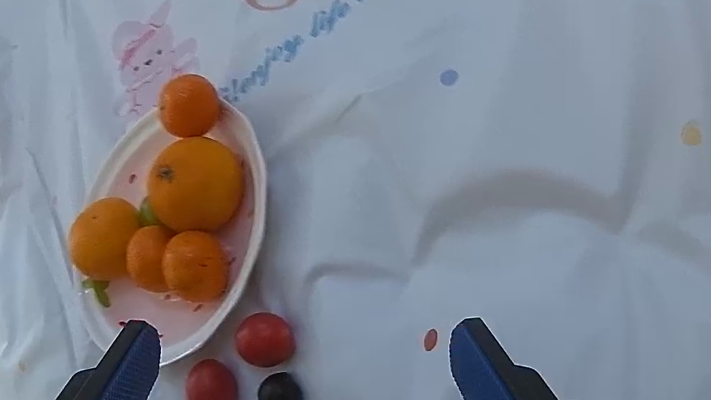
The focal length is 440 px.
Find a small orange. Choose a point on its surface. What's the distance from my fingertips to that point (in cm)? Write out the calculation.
Where the fingertips would meet: pixel (308, 330), depth ≈ 12.9 cm
Small orange: pixel (189, 104), depth ≈ 27.3 cm
Forward = object depth - fingertip depth = 27.3 - 12.9 = 14.4 cm
Right of the fingertips ≈ -7.5 cm
Down from the fingertips ≈ -10.3 cm
Total distance = √(forward² + right² + down²) = √(14.4² + (-7.5)² + (-10.3)²) = 19.2 cm
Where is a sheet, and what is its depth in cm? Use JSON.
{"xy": [538, 160], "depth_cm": 18.6}
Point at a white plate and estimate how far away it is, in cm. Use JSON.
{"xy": [121, 160], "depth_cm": 35.4}
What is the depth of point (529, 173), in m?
0.188
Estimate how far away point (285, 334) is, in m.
0.228
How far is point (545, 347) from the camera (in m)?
0.163
